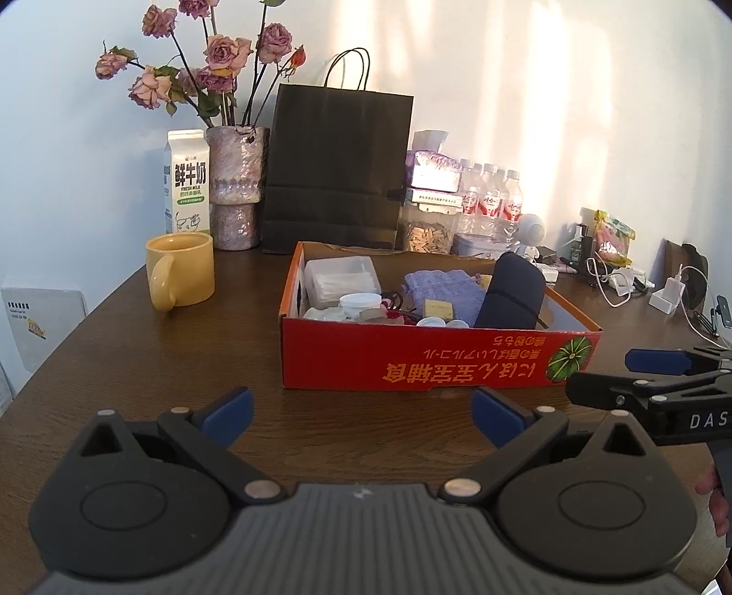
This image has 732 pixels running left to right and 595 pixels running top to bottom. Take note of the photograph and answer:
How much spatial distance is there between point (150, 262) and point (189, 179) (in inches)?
8.47

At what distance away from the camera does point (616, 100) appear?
0.67 metres

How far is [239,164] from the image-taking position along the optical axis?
0.55 meters

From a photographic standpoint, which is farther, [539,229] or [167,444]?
[539,229]

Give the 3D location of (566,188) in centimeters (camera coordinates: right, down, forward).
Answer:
(54.9, -32.0, 77.4)

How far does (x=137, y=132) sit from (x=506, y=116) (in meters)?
0.87

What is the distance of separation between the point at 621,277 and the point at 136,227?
1.22 metres

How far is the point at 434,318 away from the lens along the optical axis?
1.145 ft

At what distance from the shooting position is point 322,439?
0.24 m

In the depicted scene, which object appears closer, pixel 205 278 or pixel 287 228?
pixel 205 278

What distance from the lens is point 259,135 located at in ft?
1.80

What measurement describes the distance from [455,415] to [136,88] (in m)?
0.62

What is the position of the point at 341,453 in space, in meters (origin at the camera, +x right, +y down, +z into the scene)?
(-0.016, 0.107, 0.231)

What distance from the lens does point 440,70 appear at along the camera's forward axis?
2.037ft

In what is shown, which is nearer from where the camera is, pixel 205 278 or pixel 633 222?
pixel 205 278

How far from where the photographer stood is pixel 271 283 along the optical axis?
1.636ft

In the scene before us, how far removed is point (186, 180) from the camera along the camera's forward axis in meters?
0.50

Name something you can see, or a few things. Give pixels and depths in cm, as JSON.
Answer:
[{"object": "table", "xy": [183, 356], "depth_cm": 30.9}]
